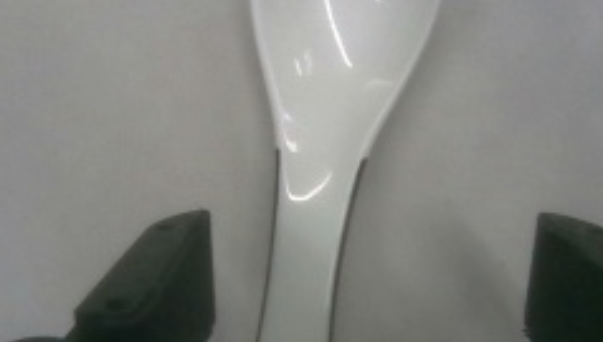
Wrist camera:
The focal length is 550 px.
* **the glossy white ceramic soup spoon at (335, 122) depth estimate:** 11.8 cm
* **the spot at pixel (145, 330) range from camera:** 6.5 cm
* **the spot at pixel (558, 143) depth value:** 12.5 cm
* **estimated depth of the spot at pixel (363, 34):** 12.2 cm
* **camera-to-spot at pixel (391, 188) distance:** 12.6 cm
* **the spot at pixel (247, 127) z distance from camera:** 13.2 cm
